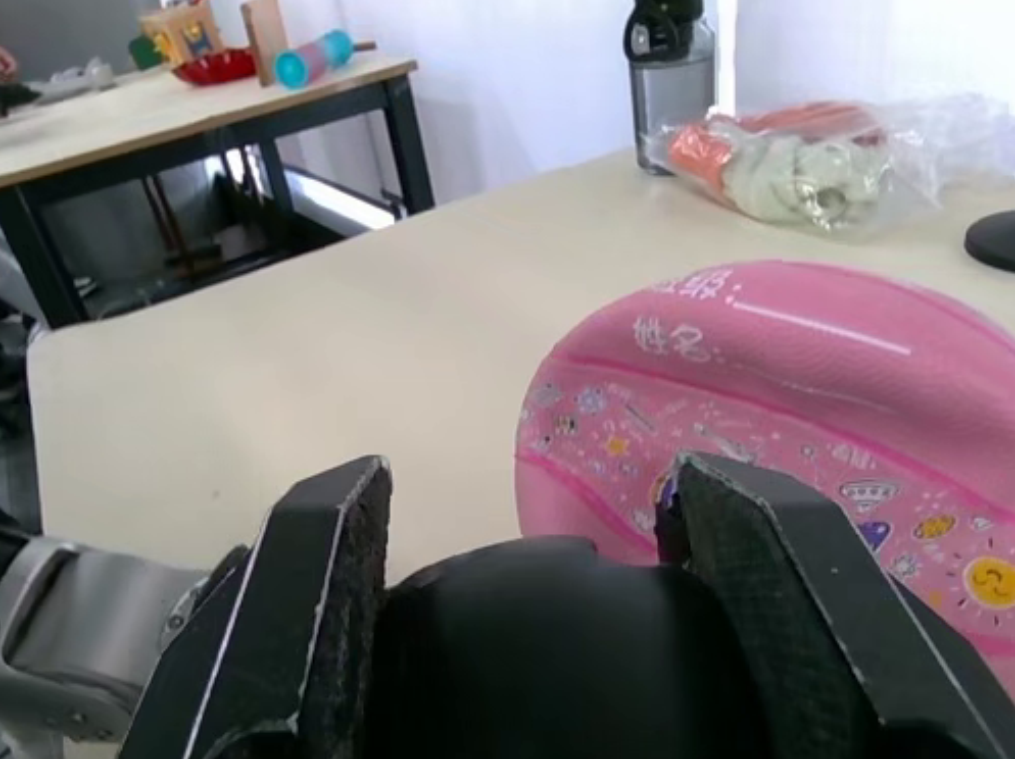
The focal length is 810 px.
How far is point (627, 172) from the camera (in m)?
0.83
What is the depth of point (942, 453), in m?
0.20
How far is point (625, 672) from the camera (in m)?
0.07
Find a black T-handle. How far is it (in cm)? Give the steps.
Location: (527, 713)
Edges: (370, 731), (764, 731)
Apparent size = 764 − 370 = 394 px
Physical size ≈ 3.4 cm
Depth = focal length × physical size / apparent size = 810 × 3.4 / 394 = 7.0 cm
